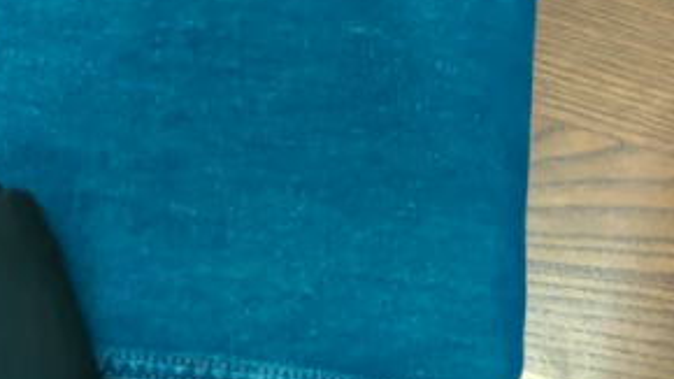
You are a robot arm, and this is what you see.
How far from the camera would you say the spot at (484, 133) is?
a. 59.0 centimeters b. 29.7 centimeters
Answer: b. 29.7 centimeters
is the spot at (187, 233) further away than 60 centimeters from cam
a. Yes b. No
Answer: b. No
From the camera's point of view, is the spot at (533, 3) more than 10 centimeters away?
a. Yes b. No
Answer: a. Yes
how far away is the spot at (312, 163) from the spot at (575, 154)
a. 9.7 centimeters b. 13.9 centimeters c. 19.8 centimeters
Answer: b. 13.9 centimeters
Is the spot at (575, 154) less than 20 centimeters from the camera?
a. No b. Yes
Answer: a. No
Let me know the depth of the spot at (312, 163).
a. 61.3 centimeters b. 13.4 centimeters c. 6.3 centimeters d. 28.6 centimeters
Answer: d. 28.6 centimeters
